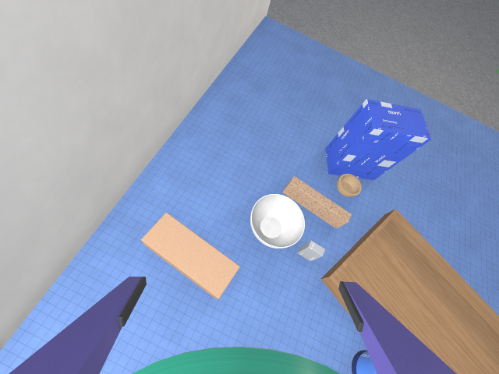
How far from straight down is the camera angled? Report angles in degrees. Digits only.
28
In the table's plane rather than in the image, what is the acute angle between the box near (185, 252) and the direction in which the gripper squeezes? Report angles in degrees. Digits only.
32
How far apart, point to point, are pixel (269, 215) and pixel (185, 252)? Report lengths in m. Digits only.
0.186
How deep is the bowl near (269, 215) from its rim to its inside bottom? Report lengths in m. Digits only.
0.049
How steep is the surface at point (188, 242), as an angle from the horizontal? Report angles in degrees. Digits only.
0
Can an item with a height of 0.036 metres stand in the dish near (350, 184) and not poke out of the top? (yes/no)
No
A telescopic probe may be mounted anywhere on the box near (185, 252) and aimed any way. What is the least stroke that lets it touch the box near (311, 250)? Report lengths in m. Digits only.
0.126
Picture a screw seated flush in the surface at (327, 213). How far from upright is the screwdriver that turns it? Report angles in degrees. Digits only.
89
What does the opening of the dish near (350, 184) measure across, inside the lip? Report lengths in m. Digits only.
0.047
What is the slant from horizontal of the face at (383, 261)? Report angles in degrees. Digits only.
0
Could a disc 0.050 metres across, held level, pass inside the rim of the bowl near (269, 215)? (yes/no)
Yes
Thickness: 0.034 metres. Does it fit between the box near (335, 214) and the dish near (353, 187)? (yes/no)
Yes
